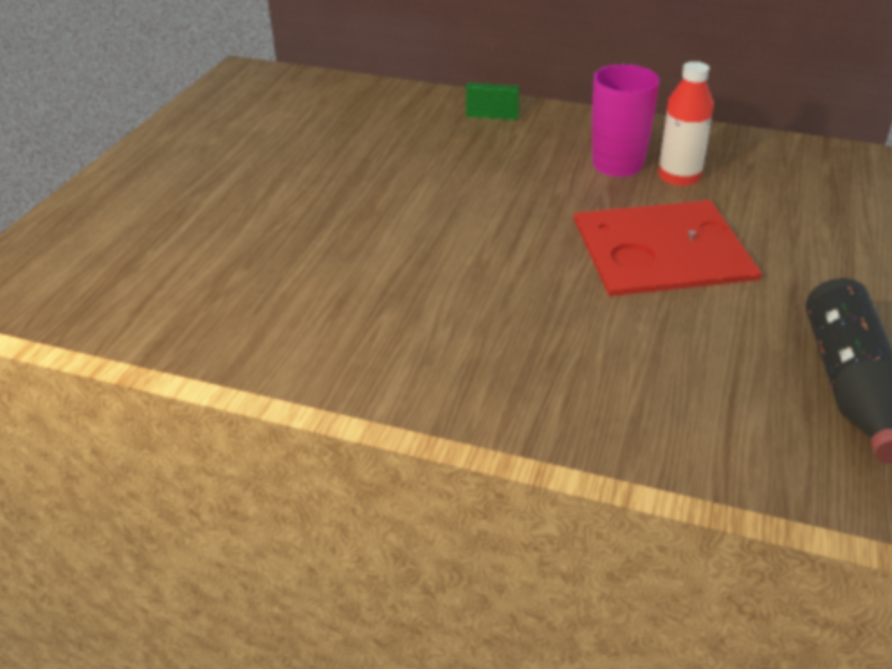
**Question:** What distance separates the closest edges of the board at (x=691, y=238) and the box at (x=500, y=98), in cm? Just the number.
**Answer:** 27

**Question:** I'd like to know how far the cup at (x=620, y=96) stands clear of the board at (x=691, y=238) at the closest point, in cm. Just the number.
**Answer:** 8

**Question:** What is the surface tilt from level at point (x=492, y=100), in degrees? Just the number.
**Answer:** 90

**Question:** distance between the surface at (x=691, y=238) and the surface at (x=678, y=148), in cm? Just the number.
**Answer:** 15

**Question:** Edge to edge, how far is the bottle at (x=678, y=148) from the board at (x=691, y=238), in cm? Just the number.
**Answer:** 5

